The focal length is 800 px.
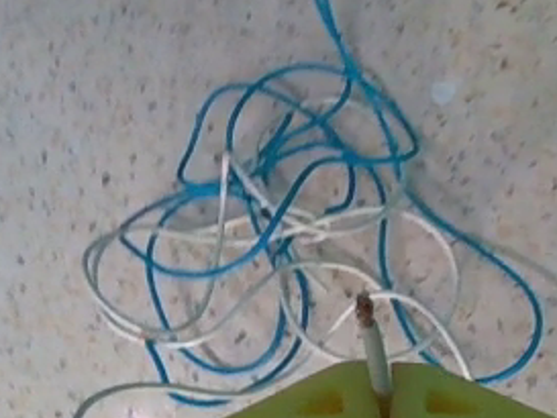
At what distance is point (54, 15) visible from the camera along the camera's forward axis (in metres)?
0.299

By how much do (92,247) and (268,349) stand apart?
0.071m

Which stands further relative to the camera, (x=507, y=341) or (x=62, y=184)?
(x=62, y=184)

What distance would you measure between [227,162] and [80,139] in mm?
58

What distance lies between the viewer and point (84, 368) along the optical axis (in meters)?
0.265

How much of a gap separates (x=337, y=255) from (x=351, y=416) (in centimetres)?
15.9

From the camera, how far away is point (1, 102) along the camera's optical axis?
0.301 metres

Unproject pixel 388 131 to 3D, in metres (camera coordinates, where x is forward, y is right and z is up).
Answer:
(0.237, 0.033, 0.023)

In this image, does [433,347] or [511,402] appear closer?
[511,402]

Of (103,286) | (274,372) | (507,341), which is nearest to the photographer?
(507,341)

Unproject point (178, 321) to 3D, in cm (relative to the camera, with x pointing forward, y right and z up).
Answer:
(25.5, -3.0, -3.3)

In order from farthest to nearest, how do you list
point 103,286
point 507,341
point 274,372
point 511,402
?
point 103,286 → point 274,372 → point 507,341 → point 511,402

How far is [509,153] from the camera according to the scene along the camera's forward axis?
0.222 meters

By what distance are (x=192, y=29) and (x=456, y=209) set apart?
0.111 m

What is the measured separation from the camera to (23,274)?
281 millimetres

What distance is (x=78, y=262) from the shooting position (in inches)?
10.77

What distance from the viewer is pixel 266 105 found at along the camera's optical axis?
0.841 feet

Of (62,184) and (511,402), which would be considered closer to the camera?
(511,402)

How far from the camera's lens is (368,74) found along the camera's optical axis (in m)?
0.244

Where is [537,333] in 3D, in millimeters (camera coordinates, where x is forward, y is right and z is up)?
(210, 69, -33)

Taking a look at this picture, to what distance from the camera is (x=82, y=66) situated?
28.9 centimetres

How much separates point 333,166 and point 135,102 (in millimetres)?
77

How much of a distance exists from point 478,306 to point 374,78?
0.076m
